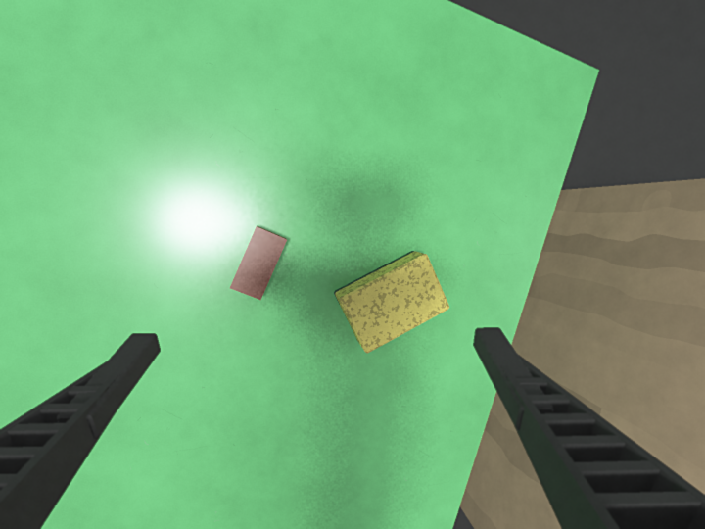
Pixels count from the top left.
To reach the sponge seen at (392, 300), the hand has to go right.
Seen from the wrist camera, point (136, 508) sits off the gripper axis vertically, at 28 cm down.
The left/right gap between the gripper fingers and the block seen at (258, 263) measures 7 cm left.
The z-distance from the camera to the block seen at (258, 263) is 34 cm.
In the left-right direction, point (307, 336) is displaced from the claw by 3 cm left.
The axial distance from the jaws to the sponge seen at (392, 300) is 20 cm.
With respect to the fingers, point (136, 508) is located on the left.
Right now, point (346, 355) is 27 cm from the gripper tips.
